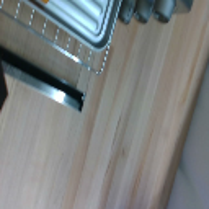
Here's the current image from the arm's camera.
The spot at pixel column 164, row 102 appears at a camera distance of 60.3 centimetres.
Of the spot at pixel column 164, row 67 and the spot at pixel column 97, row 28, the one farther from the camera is the spot at pixel column 164, row 67.
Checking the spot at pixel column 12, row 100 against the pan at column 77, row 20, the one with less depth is the pan at column 77, row 20.
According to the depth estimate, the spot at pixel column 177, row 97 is 62.2 centimetres from the camera.
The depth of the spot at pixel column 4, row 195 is 44.5 centimetres.
